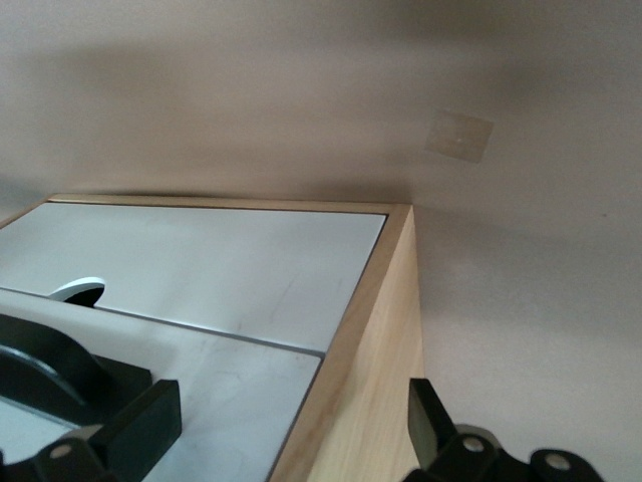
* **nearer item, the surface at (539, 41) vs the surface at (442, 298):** surface at (539, 41)
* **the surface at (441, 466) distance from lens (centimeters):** 9.4
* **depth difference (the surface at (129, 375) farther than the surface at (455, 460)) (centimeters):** 7.0
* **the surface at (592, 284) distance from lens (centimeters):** 21.6
